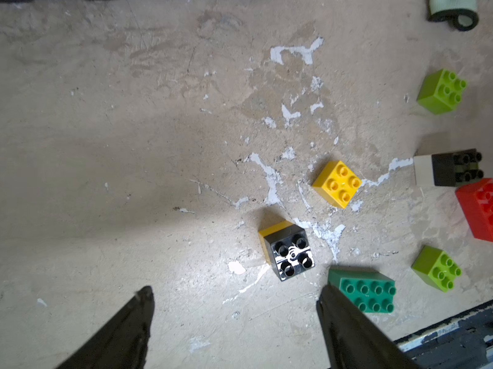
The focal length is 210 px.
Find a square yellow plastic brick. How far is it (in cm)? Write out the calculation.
Location: (337, 183)
Endpoints: (321, 172), (353, 195)
Size in the image = √((353 − 321)² + (195 − 172)²) = 39 px
True size ≈ 3.7 cm
Depth = focal length × true size / size in the image = 210 × 3.7 / 39 = 19.9 cm
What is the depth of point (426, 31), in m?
0.239
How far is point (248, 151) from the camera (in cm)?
20.2
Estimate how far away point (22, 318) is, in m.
0.169
